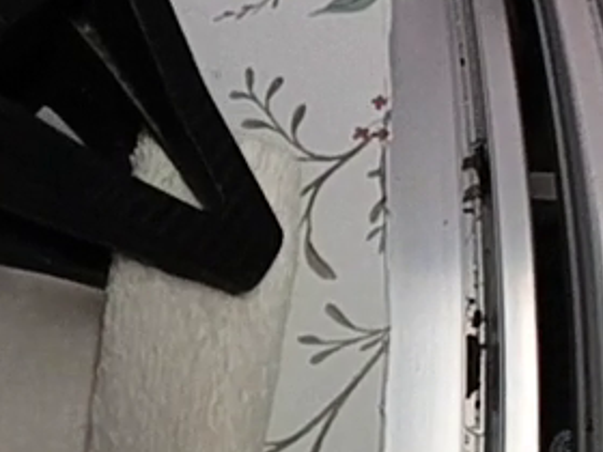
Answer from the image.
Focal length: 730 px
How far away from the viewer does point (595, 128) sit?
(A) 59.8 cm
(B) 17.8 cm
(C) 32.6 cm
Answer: (B) 17.8 cm
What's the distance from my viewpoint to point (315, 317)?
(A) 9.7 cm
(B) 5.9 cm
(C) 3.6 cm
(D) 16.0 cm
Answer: (D) 16.0 cm
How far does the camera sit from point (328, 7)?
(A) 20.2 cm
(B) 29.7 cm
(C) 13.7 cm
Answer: (A) 20.2 cm
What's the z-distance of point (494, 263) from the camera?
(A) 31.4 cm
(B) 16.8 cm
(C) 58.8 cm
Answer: (B) 16.8 cm
